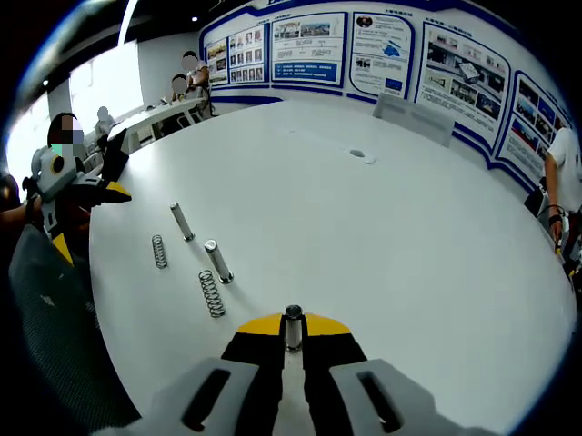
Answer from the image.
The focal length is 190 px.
Input: Okay, point x=242, y=63 versus point x=254, y=171: which one's closer to the camera?
(1) point x=254, y=171
(2) point x=242, y=63
Output: 1
Input: Give an estimate of the distance between point x=162, y=292 and point x=254, y=171.
(1) 7 inches
(2) 11 inches
(3) 15 inches
(4) 22 inches
Output: 2
Input: What distance separates point x=245, y=268 from the camera?
(1) 8 inches
(2) 4 inches
(3) 5 inches
Output: 1
Input: From point x=377, y=133, how far is point x=273, y=294?
(1) 13 inches
(2) 52 inches
(3) 26 inches
(4) 6 inches
Output: 3
Input: What's the distance to point x=377, y=133 from the camera position?
(1) 6 inches
(2) 12 inches
(3) 45 inches
(4) 23 inches
Output: 4
Input: I want to know how far point x=377, y=145 is from point x=242, y=63.
(1) 491 inches
(2) 128 inches
(3) 65 inches
(4) 251 inches
Output: 2
